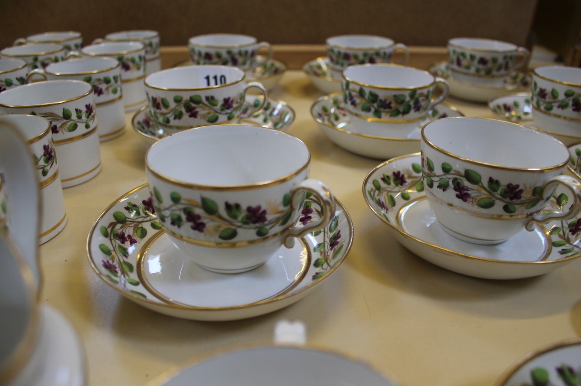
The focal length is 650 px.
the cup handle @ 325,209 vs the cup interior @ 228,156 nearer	The cup handle
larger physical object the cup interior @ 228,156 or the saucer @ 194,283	The saucer
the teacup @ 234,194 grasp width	3.0 inches
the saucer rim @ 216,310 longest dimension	4.7 inches
